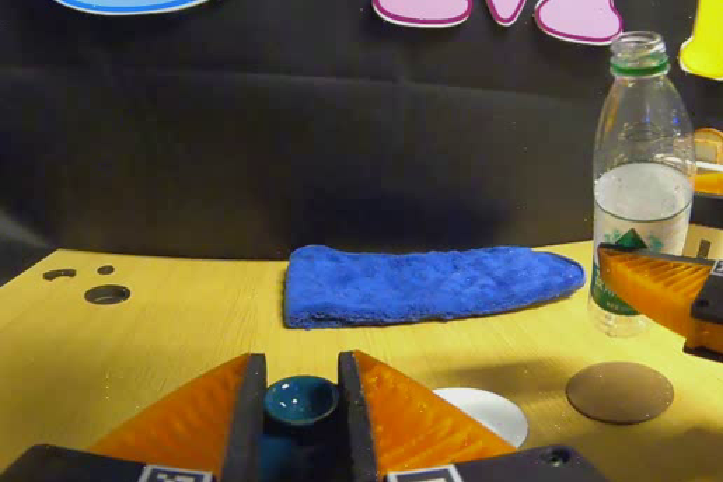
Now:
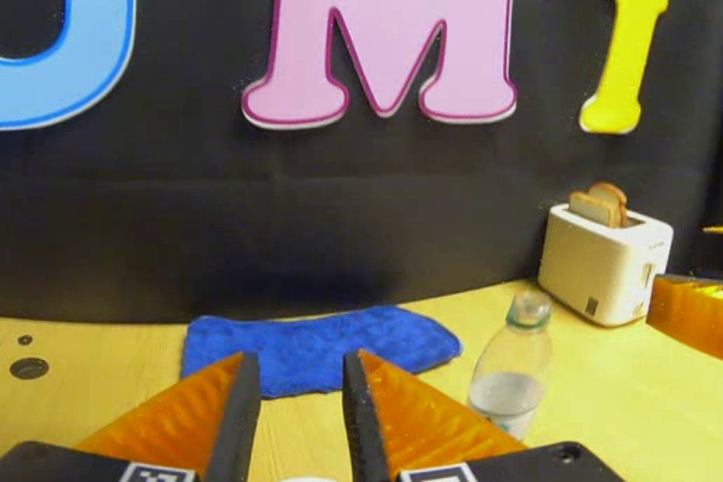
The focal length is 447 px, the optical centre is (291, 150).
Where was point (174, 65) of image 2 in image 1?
out of view
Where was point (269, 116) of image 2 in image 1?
[399, 13]
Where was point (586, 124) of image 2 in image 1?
[685, 64]
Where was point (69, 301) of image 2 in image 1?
[164, 222]
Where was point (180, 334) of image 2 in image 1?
[280, 267]
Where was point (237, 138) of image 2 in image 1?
[364, 37]
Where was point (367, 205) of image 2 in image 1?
[489, 122]
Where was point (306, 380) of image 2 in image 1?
[424, 305]
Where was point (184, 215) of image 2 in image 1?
[306, 117]
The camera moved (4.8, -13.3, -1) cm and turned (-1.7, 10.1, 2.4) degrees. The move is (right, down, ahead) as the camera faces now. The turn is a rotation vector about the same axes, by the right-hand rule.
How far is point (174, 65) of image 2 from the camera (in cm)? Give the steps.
Match in image 1: out of view, so can't triangulate
Estimated depth ≈ 41.3 cm
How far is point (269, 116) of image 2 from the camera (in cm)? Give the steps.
Match in image 1: (399, 13)
Lens distortion: too large to triangulate
Estimated depth ≈ 44.1 cm
